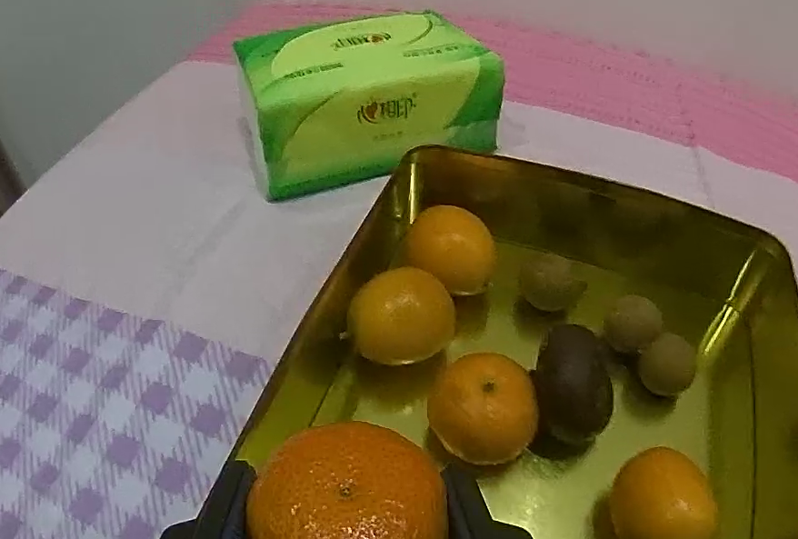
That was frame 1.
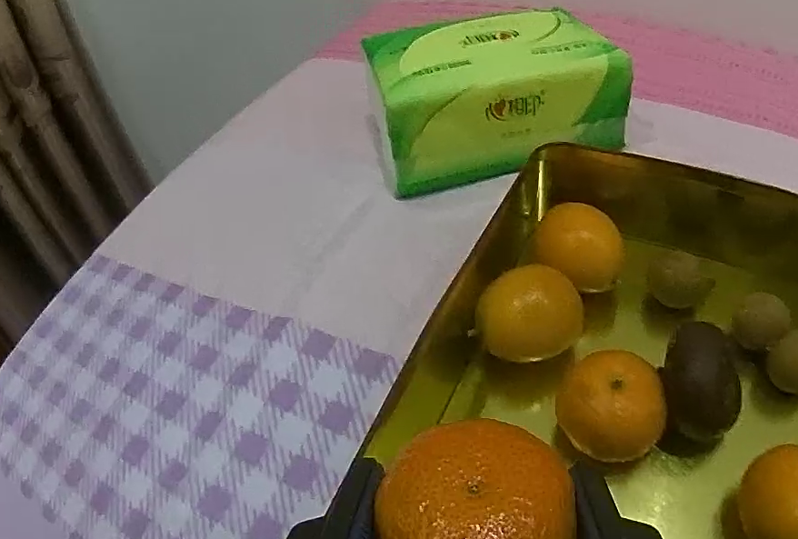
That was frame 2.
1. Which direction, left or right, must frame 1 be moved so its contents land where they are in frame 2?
right
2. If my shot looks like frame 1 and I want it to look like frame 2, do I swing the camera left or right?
left
